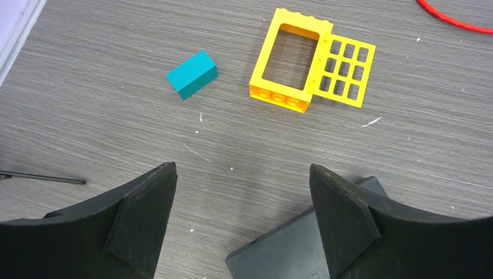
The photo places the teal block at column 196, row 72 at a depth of 0.264 metres.
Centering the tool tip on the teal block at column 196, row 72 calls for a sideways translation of 0.050 metres to the left.
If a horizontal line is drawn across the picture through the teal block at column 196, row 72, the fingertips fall below it.
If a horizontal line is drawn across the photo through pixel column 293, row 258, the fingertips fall above it.
